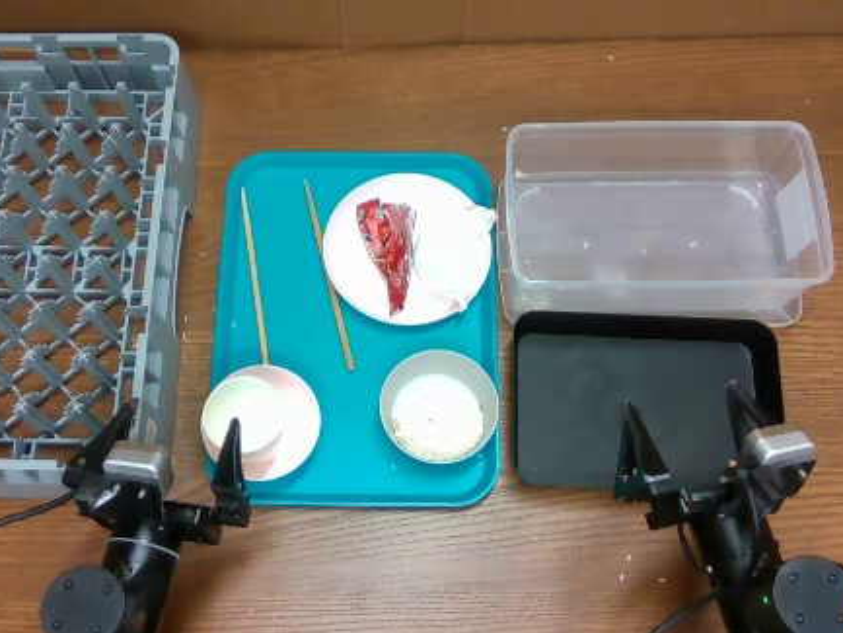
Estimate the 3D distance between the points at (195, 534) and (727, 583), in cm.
41.6
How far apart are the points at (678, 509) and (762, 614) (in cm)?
9.5
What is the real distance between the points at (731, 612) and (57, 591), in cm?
48.7
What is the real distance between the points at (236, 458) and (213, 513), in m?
0.05
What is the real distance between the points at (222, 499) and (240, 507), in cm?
1.7
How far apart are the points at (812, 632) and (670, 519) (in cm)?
13.6
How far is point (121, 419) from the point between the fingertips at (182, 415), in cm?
5.0
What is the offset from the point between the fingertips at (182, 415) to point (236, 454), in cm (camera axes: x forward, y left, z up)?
-1.3, -4.9, -3.2
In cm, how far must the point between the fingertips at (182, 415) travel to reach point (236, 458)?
6.2
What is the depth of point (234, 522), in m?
0.74
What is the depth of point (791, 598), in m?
0.58
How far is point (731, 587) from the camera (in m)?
0.67
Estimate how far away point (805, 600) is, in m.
0.58
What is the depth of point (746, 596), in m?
0.63
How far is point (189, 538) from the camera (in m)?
0.73
